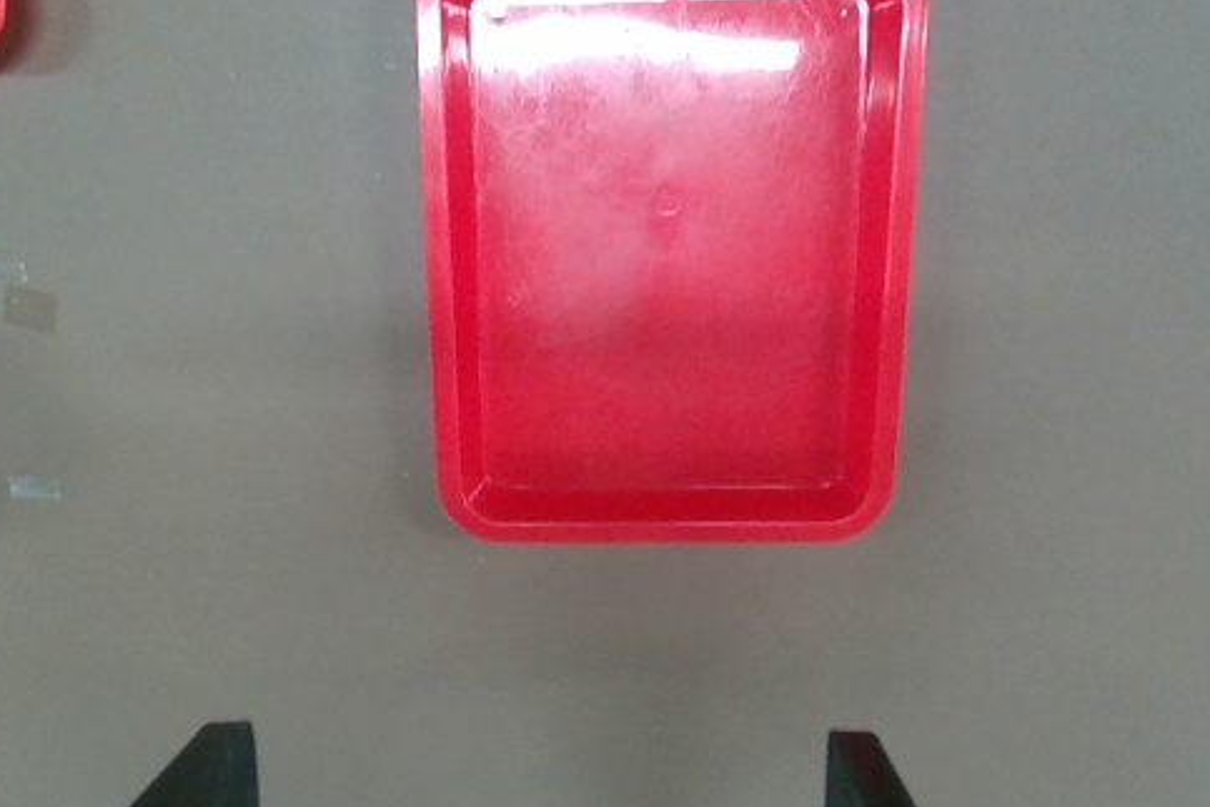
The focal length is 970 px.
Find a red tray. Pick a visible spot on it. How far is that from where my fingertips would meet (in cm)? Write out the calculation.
Where the fingertips would meet: at (551, 750), depth ≈ 16.4 cm
Red tray: at (672, 116), depth ≈ 53.8 cm
Forward = object depth - fingertip depth = 53.8 - 16.4 = 37.4 cm
Right of the fingertips ≈ 4.3 cm
Down from the fingertips ≈ -21.6 cm
Straight-line distance = √(forward² + right² + down²) = √(37.4² + 4.3² + (-21.6)²) = 43.4 cm
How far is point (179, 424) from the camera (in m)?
0.585
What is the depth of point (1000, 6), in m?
0.523
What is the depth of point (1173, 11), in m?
0.523
